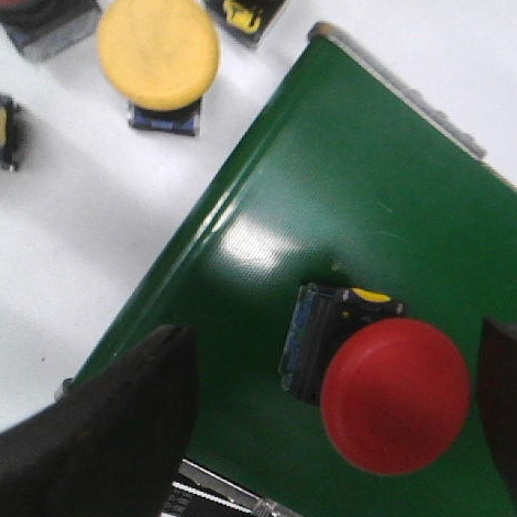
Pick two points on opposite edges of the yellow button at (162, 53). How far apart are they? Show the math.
Physical size ≈ 3.7 cm
Edge pixels: (99, 53), (218, 53)
Size in the image = 218 − 99 = 119 px
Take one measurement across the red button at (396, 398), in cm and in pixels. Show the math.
Physical size ≈ 4.1 cm
Edge pixels: (396, 318), (396, 473)
Size in the image = 473 − 318 = 155 px
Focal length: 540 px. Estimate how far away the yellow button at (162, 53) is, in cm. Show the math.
Distance = focal length × physical size / size in the image = 540 × 3.7 / 119 = 16.8 cm
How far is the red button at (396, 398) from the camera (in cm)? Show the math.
Distance = focal length × physical size / size in the image = 540 × 4.1 / 155 = 14.3 cm
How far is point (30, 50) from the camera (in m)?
0.215
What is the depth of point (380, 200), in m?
0.202
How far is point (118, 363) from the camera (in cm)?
9.5
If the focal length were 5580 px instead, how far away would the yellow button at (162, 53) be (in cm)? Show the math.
Distance = focal length × physical size / size in the image = 5580 × 3.7 / 119 = 173.5 cm
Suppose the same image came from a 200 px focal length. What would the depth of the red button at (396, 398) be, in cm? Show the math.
Distance = focal length × physical size / size in the image = 200 × 4.1 / 155 = 5.3 cm
